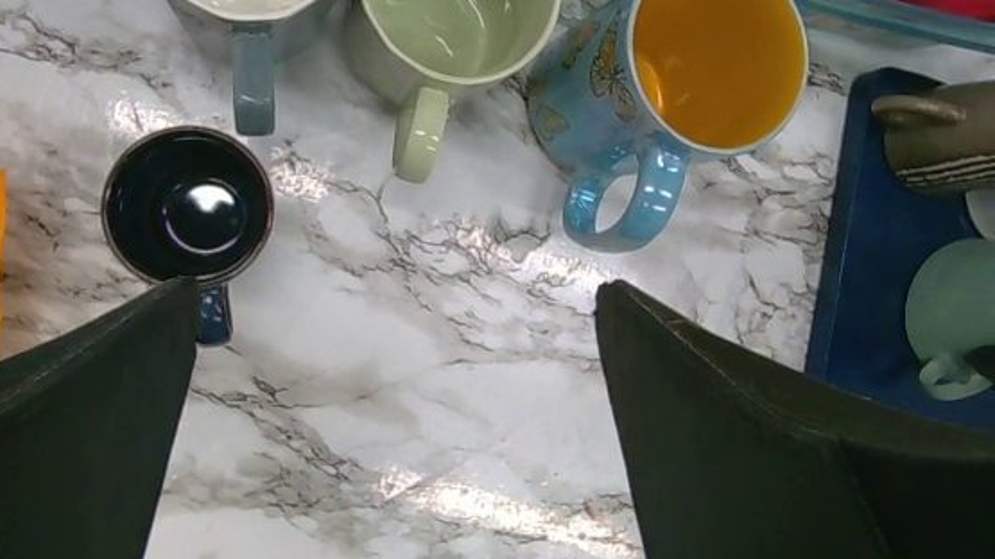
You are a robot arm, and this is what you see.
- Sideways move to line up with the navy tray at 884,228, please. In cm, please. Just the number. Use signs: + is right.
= +29.0
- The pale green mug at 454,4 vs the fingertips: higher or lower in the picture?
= higher
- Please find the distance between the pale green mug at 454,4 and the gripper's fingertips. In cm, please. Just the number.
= 26.0
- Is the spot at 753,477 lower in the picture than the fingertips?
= yes
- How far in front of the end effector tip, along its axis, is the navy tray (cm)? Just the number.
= 18.5
